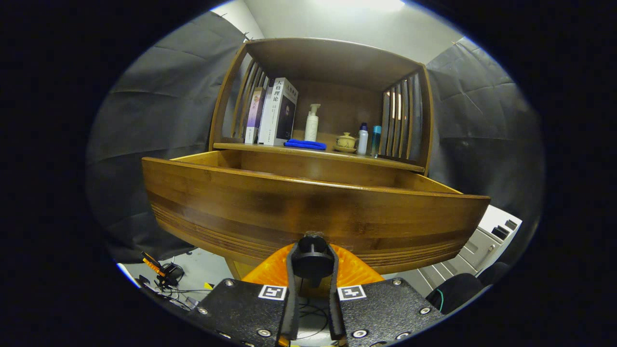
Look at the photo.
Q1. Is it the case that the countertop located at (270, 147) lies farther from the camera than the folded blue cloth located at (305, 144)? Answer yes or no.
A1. no

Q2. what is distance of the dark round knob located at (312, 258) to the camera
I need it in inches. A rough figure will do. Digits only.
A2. 4

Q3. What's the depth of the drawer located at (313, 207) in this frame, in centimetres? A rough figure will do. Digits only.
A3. 14

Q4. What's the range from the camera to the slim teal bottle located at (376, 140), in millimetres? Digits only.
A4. 564

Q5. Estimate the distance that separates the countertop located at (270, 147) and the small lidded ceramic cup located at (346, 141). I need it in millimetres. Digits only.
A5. 307

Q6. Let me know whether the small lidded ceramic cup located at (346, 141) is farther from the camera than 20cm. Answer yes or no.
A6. yes

